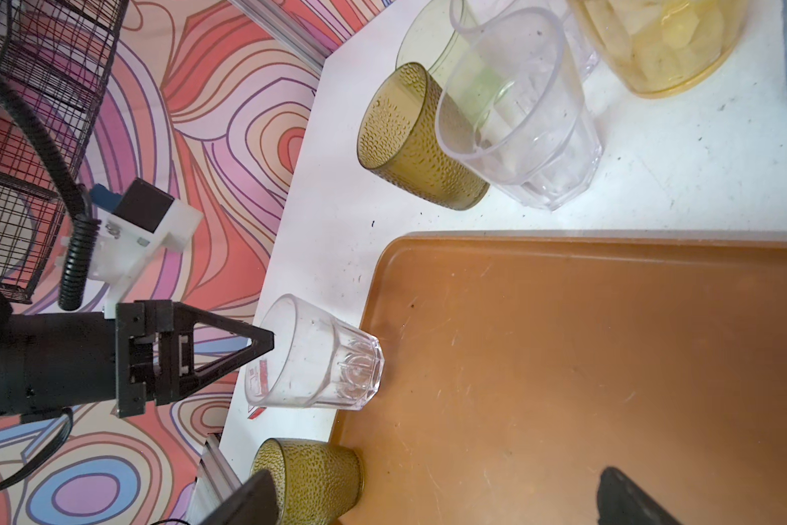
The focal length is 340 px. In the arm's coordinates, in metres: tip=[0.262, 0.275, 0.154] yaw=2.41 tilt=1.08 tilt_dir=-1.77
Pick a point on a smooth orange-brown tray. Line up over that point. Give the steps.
Smooth orange-brown tray: pixel (727, 369)
Where the gripper would land: (594, 465)
Offset right in the image ≈ 0.068 m
Offset up in the image ≈ 0.040 m
Image right, in the arm's axes = (cos(yaw), sin(yaw)) = (cos(2.41), sin(2.41)) = (-0.744, 0.668)
Image up, in the arm's axes = (-sin(yaw), cos(yaw)) = (-0.668, -0.744)
Move = offset right × image right + offset up × image up = 0.068 × (-0.744, 0.668) + 0.040 × (-0.668, -0.744) = (-0.077, 0.016) m
Target = tip + move = (0.262, 0.275) + (-0.077, 0.016) = (0.185, 0.291) m
Length of the move = √((-0.077)² + 0.016²) = 0.079 m
Lined up already (within 0.02 m)? 0.079 ≥ 0.02, so no
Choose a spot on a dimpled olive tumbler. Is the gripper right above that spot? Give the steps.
Dimpled olive tumbler: pixel (318, 472)
Where the gripper would land: (594, 465)
Offset right in the image ≈ -0.200 m
Offset up in the image ≈ -0.008 m
Image right, in the arm's axes = (cos(yaw), sin(yaw)) = (cos(2.41), sin(2.41)) = (-0.744, 0.668)
Image up, in the arm's axes = (-sin(yaw), cos(yaw)) = (-0.668, -0.744)
Move = offset right × image right + offset up × image up = -0.200 × (-0.744, 0.668) + (-0.008) × (-0.668, -0.744) = (0.154, -0.128) m
Target = tip + move = (0.262, 0.275) + (0.154, -0.128) = (0.416, 0.147) m
Length of the move = √(0.154² + (-0.128)²) = 0.200 m
Lined up (within 0.02 m)? 0.200 ≥ 0.02, so no
